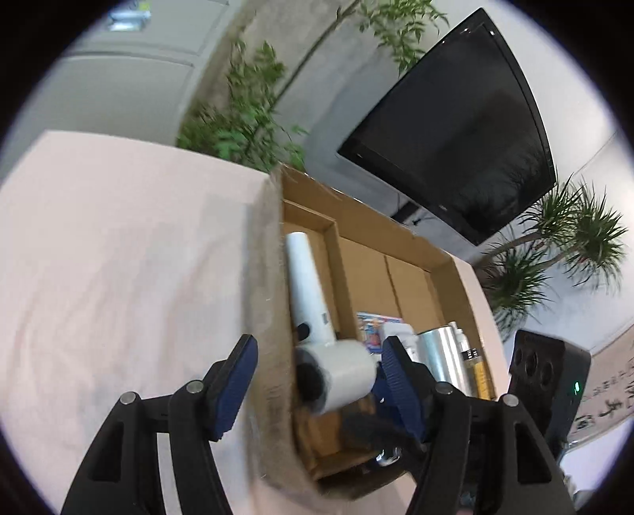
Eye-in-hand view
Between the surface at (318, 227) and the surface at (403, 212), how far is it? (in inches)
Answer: About 34.8 in.
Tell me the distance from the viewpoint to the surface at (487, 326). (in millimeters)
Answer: About 721 mm.
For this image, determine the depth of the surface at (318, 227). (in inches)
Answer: About 13.7 in.
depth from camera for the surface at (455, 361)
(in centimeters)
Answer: About 29.8 cm.
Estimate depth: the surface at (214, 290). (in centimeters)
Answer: About 26.5 cm.
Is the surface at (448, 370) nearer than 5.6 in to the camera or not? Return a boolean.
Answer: False
